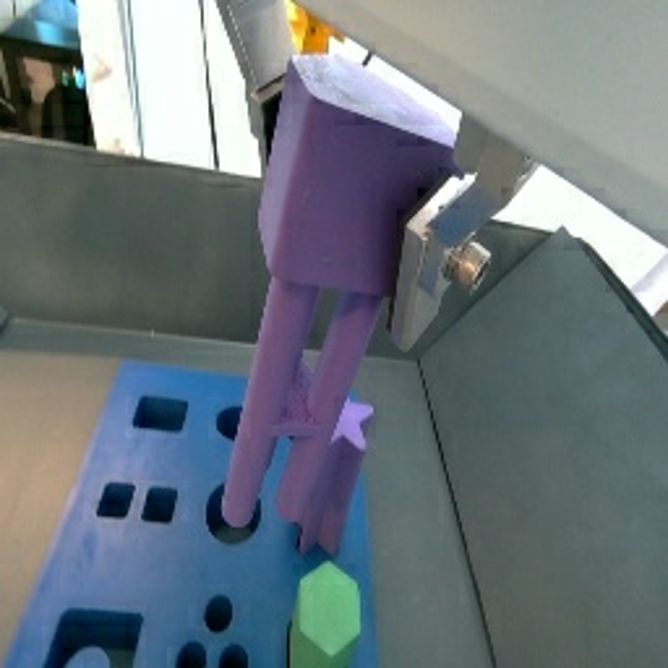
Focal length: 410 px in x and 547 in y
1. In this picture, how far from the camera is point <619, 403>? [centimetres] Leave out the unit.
34.9
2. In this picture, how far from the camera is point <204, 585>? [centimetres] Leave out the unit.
28.3
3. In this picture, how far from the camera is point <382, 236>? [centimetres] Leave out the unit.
13.0
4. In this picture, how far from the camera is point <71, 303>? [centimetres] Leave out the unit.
46.3
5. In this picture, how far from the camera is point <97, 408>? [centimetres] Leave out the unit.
41.1
